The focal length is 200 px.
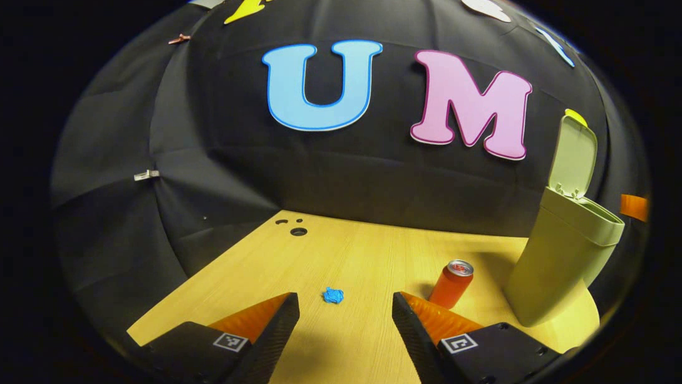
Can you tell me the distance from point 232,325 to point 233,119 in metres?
0.656

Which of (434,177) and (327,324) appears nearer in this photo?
(327,324)

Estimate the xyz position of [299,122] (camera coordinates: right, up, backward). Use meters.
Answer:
(-0.114, 0.220, -0.519)

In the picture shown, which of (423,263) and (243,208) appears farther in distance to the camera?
(243,208)

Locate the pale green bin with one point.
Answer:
[560, 258]

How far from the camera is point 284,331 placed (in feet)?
0.330

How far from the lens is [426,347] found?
0.210 ft

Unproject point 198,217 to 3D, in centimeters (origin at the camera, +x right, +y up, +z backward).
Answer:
(-53.7, -9.4, -61.4)

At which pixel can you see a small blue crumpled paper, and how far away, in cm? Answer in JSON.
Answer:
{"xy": [332, 294], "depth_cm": 34.0}

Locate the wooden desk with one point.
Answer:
[350,364]

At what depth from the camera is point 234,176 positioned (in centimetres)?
64.7

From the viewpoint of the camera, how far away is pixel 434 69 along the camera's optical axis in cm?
38.4

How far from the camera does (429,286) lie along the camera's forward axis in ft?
1.235

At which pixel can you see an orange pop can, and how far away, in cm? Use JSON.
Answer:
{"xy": [452, 282], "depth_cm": 28.0}

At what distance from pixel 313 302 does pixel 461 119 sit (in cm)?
58.8

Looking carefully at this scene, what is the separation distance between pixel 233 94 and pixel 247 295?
0.642m

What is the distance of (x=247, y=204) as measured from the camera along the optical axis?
687mm

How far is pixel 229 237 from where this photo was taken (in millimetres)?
691

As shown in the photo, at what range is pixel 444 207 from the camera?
1.811 feet

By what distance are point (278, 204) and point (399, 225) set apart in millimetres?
430

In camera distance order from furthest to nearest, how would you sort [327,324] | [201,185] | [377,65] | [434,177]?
[201,185] → [434,177] → [377,65] → [327,324]
